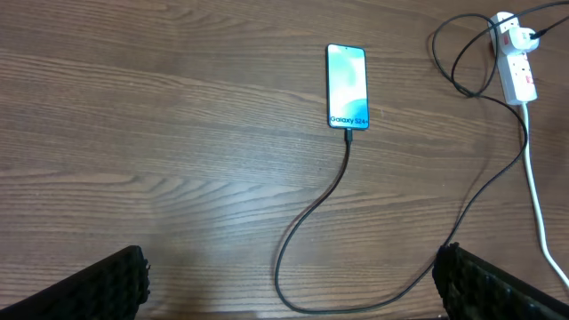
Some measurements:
To center on the phone seen at (348,109), the arm must translate right.
The phone seen at (348,109) has a depth from the camera of 51 centimeters.
